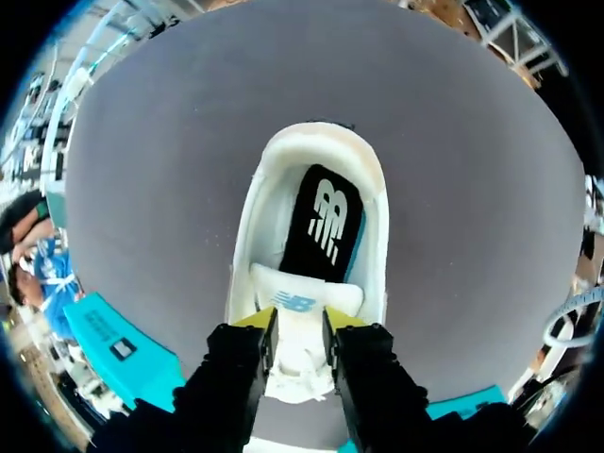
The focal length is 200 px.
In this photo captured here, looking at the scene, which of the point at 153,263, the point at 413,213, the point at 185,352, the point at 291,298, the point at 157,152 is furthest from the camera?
the point at 185,352

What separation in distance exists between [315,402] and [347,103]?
1.386 feet

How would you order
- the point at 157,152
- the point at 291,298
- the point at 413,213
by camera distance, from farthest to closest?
1. the point at 157,152
2. the point at 413,213
3. the point at 291,298

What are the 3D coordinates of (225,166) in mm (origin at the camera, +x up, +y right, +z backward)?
(69, -80, -195)

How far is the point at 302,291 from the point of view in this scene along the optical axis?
0.102 metres

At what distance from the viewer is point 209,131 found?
7.50 inches

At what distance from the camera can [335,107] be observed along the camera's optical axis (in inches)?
6.57

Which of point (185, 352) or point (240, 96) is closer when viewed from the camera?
point (240, 96)

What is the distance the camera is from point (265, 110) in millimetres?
178

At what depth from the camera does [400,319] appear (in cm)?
19.5

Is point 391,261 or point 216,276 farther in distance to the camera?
point 216,276

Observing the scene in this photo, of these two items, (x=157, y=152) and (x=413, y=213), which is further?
(x=157, y=152)

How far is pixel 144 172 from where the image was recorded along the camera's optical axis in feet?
0.706

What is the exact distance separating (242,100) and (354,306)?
0.725 feet

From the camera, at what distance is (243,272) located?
11.4cm

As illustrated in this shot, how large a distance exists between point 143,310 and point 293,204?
35.6cm

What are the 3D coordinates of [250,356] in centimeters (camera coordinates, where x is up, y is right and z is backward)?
(-4.8, -1.9, -6.4)

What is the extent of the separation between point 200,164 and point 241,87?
10.1cm

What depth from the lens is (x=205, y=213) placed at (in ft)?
0.685

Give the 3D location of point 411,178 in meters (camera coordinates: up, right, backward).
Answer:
(0.051, 0.108, -0.168)

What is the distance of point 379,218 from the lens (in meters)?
0.098

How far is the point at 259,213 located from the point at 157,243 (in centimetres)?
21.1

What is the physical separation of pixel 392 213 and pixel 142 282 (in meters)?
0.378
